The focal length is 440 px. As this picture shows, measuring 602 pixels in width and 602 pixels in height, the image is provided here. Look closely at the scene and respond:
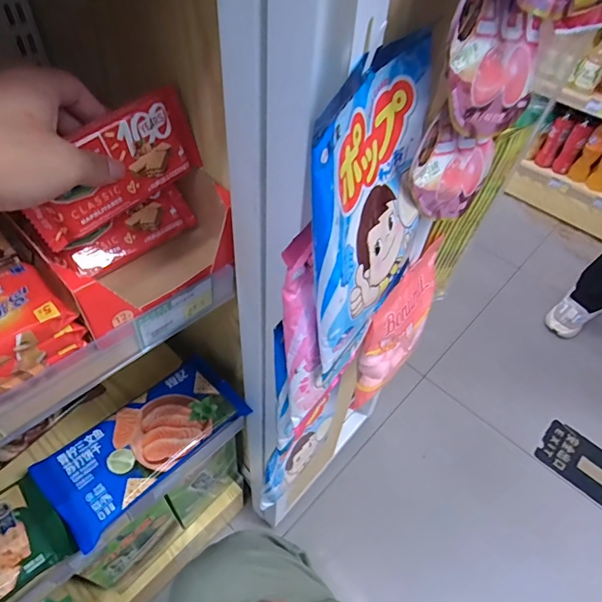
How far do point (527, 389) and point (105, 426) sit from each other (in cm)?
130.0

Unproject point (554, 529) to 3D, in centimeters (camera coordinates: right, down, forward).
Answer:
(60.3, 54.2, 103.4)

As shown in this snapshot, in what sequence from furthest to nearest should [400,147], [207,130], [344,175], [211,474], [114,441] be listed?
[211,474]
[114,441]
[207,130]
[400,147]
[344,175]

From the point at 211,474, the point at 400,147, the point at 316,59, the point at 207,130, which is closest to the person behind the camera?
the point at 316,59

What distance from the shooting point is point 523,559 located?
105.7cm

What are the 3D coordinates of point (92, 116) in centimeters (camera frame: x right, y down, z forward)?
(-14.2, -12.6, 29.6)

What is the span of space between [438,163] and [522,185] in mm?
1715

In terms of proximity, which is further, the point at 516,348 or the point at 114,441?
the point at 516,348

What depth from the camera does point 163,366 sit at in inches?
23.88

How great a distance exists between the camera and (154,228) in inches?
14.48

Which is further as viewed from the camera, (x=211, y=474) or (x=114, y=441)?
(x=211, y=474)

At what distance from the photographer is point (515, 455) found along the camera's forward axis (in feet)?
3.504

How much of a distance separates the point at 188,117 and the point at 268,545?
51.6 cm

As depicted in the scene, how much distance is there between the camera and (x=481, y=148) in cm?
34.1

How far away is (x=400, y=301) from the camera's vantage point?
1.430ft

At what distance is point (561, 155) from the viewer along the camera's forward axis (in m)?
1.701

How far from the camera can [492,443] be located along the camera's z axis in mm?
1094

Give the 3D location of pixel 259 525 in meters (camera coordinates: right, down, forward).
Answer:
(-0.087, 0.466, 0.906)

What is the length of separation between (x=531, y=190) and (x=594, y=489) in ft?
3.849

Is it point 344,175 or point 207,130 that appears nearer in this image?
point 344,175

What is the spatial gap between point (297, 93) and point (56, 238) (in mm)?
196

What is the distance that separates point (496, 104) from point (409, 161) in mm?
67

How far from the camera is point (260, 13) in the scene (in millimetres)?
205
